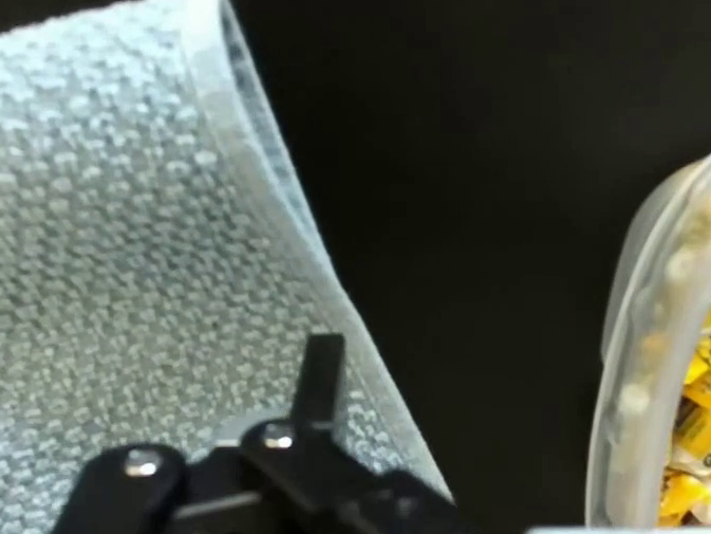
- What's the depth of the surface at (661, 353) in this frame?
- 15.2 cm
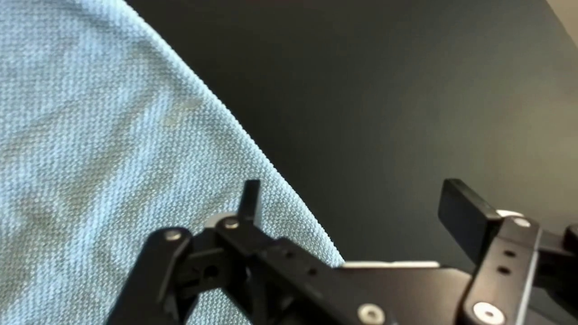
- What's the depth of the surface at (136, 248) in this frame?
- 30.3 cm
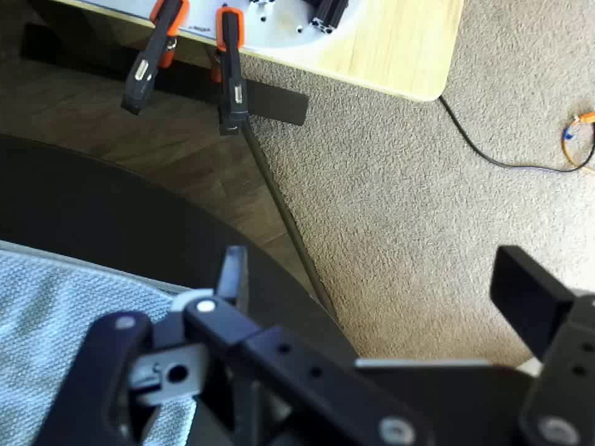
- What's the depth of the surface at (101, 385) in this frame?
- 8.7 cm
